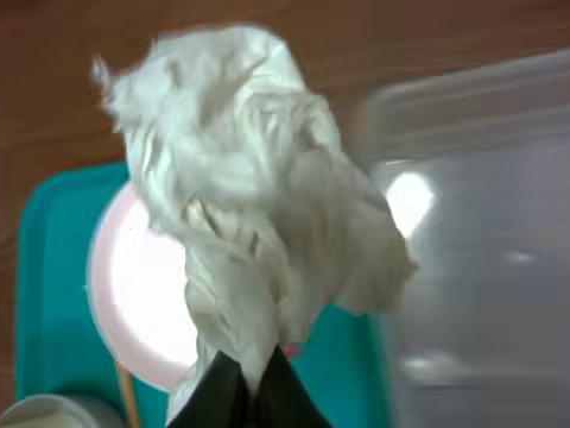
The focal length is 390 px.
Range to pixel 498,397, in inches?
10.3 inches.
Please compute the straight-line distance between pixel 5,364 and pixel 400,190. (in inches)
14.8 inches.
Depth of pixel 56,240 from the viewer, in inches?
13.2 inches.
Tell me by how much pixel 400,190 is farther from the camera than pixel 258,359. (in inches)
8.4 inches.
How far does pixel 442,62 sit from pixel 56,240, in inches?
14.1 inches.
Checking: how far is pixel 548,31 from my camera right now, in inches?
11.5 inches.
